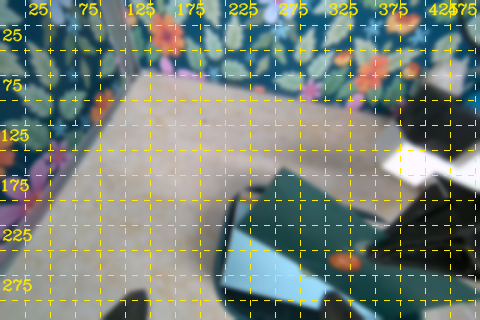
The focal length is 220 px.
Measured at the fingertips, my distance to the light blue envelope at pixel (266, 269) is 16.7 cm.
